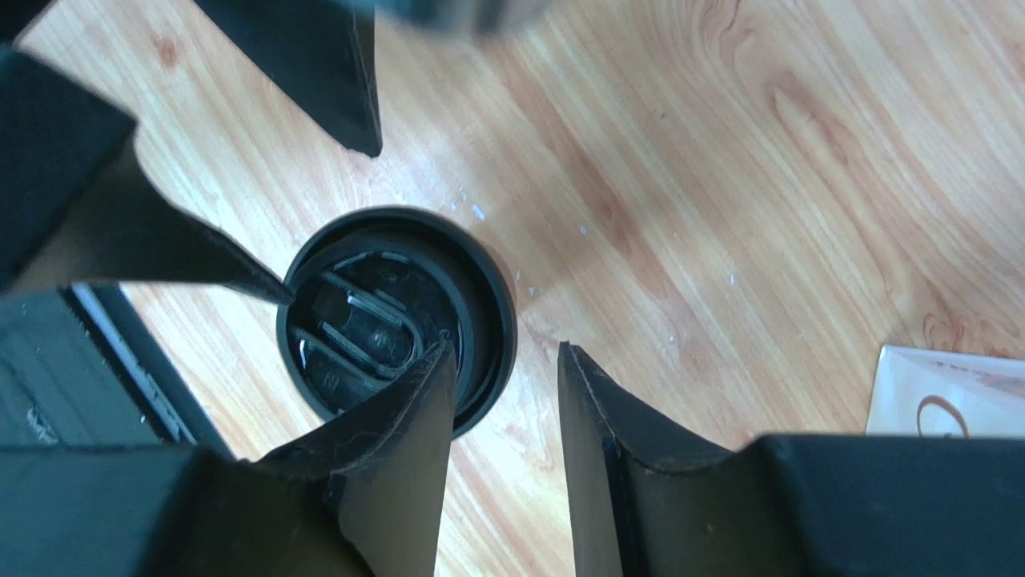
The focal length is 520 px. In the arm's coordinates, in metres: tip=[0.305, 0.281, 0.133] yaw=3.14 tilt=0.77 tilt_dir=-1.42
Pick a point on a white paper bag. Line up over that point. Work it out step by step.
White paper bag: at (945, 393)
Going straight down, the gripper lands at: (512, 333)
Offset right in the picture ≈ 0.157 m
Offset up in the picture ≈ -0.031 m
Picture right, in the arm's axes = (cos(yaw), sin(yaw)) = (cos(3.14), sin(3.14)) = (-1.000, 0.002)
Picture up, in the arm's axes = (-sin(yaw), cos(yaw)) = (-0.002, -1.000)
Move = offset right × picture right + offset up × picture up = 0.157 × (-1.000, 0.002) + (-0.031) × (-0.002, -1.000) = (-0.157, 0.031) m
Target = tip + move = (0.305, 0.281) + (-0.157, 0.031) = (0.148, 0.312) m
Distance to move = √((-0.157)² + 0.031²) = 0.160 m
Lined up before the move (within 0.02 m)? 0.160 ≥ 0.02, so no
